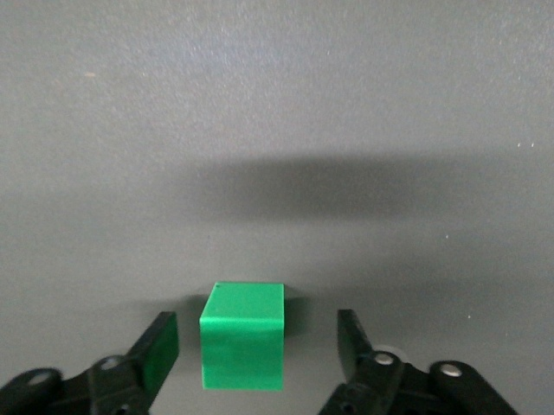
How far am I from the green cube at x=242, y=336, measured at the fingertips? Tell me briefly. That's about 2.6cm.
